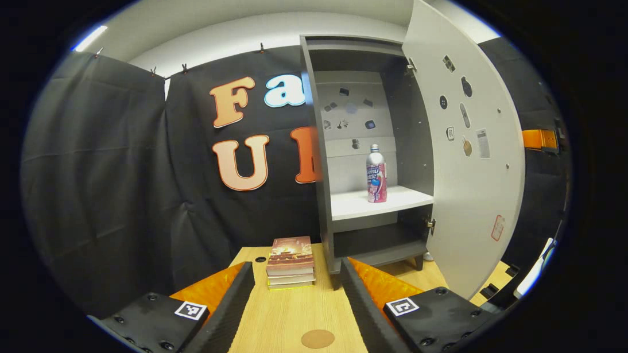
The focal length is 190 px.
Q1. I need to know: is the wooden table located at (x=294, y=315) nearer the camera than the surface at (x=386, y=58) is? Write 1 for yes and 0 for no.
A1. 1

